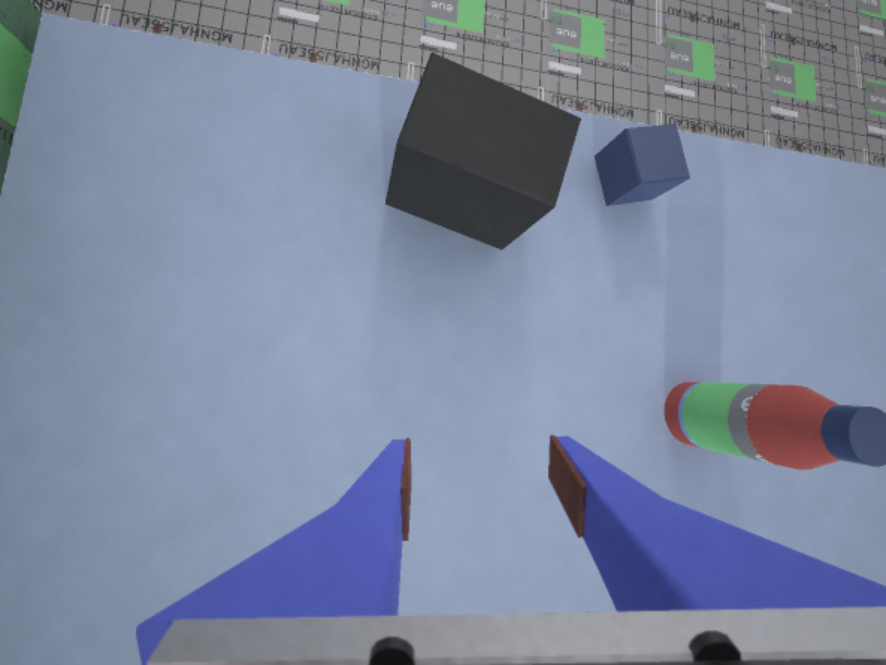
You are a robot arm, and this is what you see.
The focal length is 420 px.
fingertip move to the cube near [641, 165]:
right: 14.1 cm, up: 10.3 cm and forward: 21.9 cm
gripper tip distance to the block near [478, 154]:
17.6 cm
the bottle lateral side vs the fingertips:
right
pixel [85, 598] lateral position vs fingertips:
left: 21.4 cm
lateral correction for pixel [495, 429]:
right
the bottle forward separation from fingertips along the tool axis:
12.7 cm
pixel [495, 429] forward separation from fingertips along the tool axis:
18.3 cm
